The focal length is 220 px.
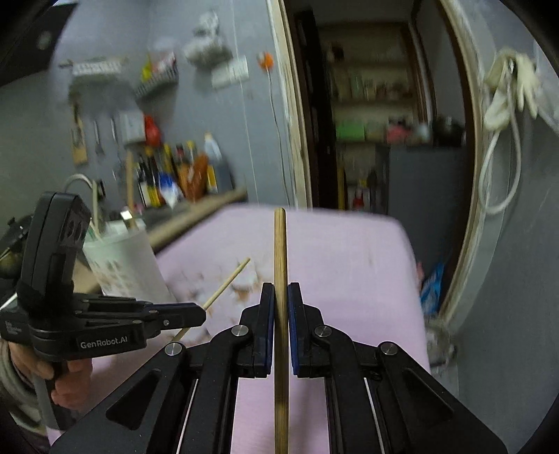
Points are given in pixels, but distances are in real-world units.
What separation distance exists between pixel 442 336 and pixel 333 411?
42.38 inches

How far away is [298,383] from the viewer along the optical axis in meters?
0.156

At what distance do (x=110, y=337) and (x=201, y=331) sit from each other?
159 millimetres

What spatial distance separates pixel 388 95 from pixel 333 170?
96.3cm

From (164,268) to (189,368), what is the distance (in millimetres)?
357

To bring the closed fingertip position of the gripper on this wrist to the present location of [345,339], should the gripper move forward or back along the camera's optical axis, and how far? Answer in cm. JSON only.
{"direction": "back", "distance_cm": 5.6}

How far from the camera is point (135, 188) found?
0.867 m

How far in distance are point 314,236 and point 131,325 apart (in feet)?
1.159

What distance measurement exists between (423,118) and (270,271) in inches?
72.71

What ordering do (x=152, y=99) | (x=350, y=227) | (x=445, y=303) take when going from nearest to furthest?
(x=350, y=227) < (x=445, y=303) < (x=152, y=99)

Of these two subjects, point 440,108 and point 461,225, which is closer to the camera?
point 461,225

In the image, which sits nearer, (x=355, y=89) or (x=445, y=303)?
(x=445, y=303)

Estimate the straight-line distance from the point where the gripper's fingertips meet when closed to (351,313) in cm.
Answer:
13.4

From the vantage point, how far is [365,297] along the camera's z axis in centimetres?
24.0

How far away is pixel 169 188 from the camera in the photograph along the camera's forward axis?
2.655 ft

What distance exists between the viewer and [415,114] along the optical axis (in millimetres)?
1388

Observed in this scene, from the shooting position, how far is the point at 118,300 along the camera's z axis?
0.142 metres

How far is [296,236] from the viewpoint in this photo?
416mm

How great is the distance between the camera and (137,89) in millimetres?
726

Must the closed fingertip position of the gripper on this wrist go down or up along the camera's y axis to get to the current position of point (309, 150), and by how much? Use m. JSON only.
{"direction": "up", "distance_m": 0.358}

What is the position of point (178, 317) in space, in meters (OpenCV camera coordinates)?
(-0.078, 0.066, 0.147)

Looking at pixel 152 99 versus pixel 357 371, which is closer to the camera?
pixel 357 371

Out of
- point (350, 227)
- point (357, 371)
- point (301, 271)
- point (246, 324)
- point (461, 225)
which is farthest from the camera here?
point (461, 225)

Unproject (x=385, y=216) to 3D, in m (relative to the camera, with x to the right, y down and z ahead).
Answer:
(0.603, -0.095, 1.090)

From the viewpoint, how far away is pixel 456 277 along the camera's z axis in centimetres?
68.0

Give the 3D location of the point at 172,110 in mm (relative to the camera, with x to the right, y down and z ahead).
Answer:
(-511, -599, 836)

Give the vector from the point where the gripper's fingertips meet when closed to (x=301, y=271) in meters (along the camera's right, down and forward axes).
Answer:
(0.035, 0.021, 0.188)
